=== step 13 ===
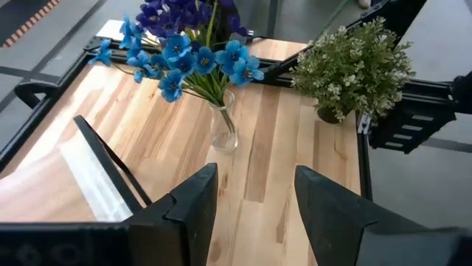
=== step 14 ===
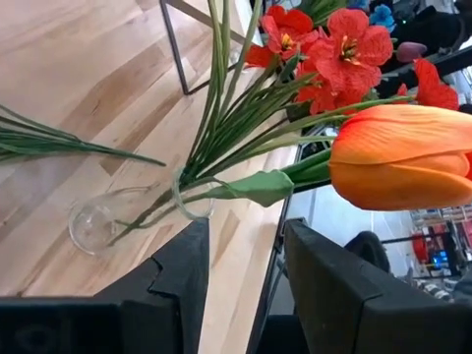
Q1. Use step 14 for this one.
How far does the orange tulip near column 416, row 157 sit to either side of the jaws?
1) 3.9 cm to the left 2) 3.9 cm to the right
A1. 2) 3.9 cm to the right

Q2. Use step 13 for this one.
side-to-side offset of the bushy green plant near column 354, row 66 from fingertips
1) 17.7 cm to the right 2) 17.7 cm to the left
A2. 1) 17.7 cm to the right

